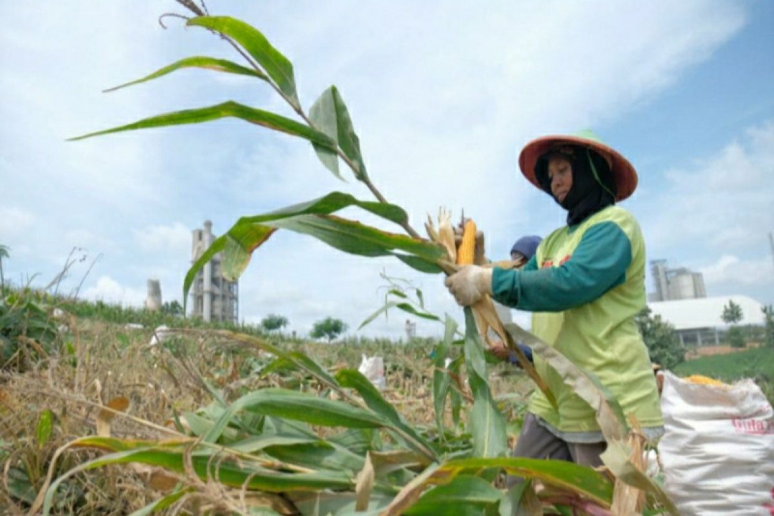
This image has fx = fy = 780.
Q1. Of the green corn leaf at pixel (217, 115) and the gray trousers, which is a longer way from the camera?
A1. the gray trousers

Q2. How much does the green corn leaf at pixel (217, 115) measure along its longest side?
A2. approx. 0.69 m

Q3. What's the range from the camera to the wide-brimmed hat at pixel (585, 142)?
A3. approx. 2.45 m

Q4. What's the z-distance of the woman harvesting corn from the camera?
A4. approx. 2.22 m

